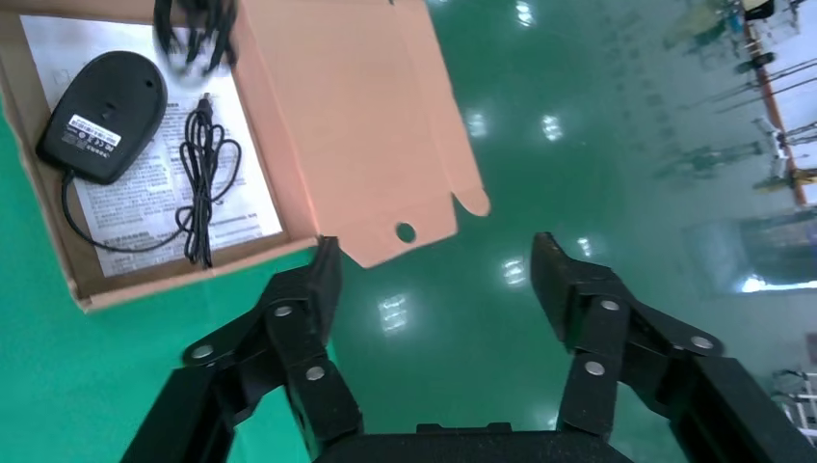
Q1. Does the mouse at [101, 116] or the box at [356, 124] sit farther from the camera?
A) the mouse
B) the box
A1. B

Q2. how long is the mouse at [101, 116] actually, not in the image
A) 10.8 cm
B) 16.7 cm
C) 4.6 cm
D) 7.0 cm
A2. A

